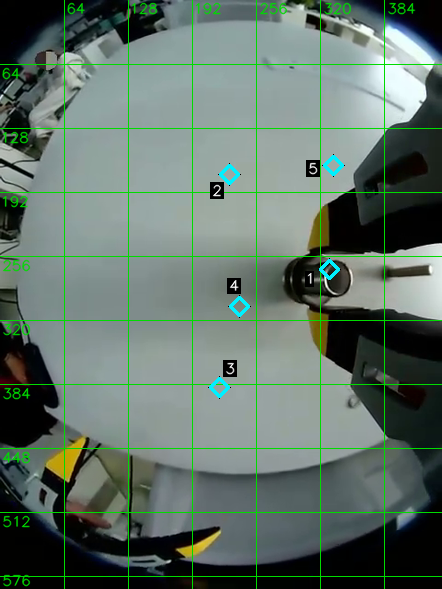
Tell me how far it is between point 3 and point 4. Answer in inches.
3.0
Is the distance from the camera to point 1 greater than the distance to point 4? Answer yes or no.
no
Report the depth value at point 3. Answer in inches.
6.2
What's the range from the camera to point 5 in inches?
5.6
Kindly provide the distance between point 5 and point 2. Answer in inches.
4.1
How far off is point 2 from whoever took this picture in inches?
6.0
